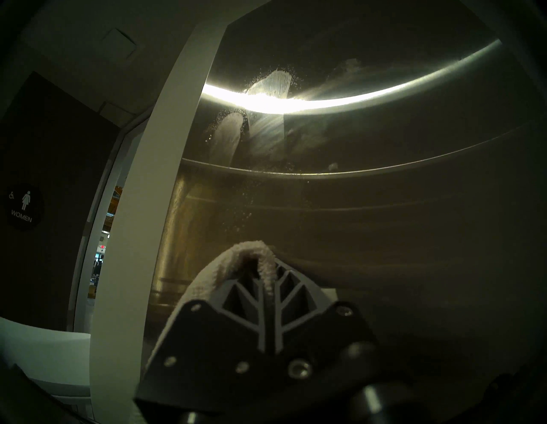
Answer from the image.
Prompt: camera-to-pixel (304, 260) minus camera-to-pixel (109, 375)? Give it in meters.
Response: -0.139

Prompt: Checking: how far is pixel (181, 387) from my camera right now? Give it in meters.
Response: 0.040

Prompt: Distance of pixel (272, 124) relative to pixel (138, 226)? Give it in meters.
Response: 0.289

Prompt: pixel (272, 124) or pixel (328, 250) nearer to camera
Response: pixel (328, 250)

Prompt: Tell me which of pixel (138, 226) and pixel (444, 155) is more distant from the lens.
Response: pixel (138, 226)

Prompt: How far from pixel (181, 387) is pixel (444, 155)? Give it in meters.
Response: 0.135

